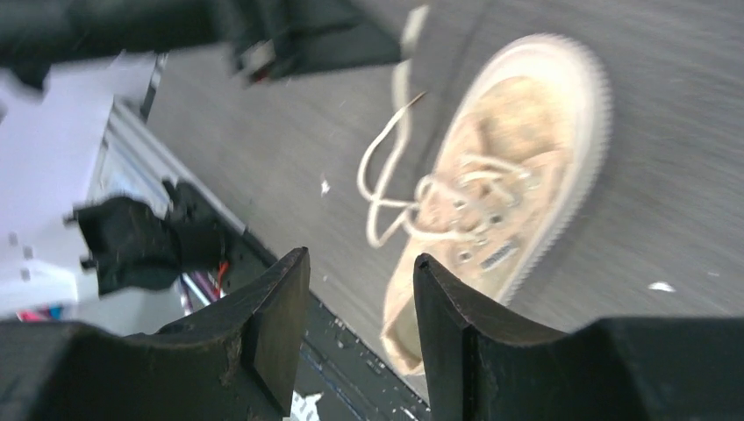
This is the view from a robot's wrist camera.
(1) How far left or right should I steer the arm to line up with the shoe (cm)?
Solution: Estimate: 8.9 cm to the right.
(2) How far away along the pointing direction is the shoe from the gripper fingertips (cm)?
Solution: About 8.3 cm along the axis.
